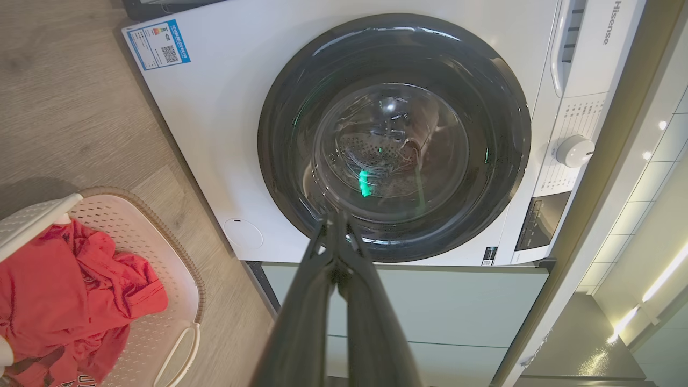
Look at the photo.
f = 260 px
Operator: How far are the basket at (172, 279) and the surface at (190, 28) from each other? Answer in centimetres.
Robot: I'd say 42.0 cm.
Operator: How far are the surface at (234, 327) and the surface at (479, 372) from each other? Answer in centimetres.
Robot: I'd say 94.9 cm.
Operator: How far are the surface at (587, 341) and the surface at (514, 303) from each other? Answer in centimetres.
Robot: I'd say 92.9 cm.
